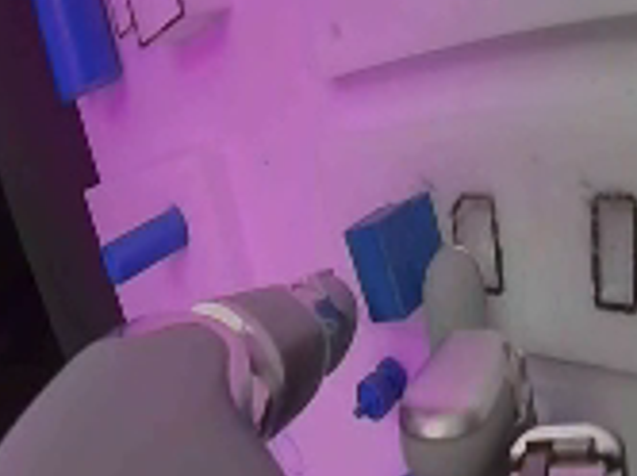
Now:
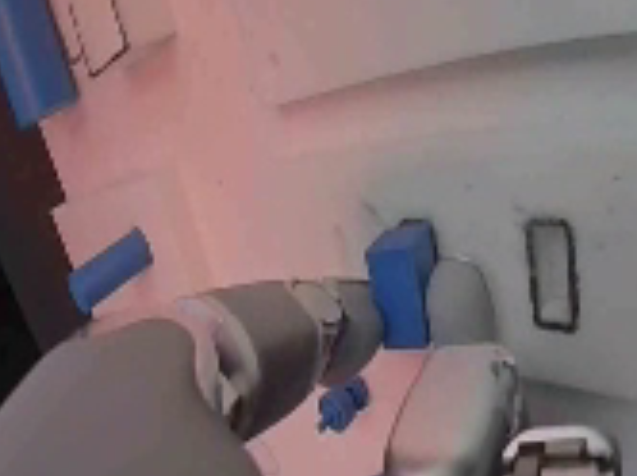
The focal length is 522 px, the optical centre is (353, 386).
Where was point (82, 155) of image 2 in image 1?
[121, 133]
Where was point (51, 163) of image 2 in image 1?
[87, 143]
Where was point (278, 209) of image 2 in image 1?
[327, 187]
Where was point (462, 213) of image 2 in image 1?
[526, 187]
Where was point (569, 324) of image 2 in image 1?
[631, 304]
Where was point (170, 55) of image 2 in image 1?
[224, 29]
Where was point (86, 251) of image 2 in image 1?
[119, 227]
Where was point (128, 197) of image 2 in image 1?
[168, 175]
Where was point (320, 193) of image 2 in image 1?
[375, 169]
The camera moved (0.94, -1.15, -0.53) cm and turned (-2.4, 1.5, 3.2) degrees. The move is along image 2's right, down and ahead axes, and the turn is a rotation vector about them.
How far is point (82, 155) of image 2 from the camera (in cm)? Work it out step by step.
Same point in image 1: (121, 133)
Lens distortion: too large to triangulate
Depth by eye ≈ 24.8 cm
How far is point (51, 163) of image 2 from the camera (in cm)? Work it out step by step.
Same point in image 1: (87, 143)
Lens distortion: too large to triangulate
Depth by eye ≈ 28.5 cm
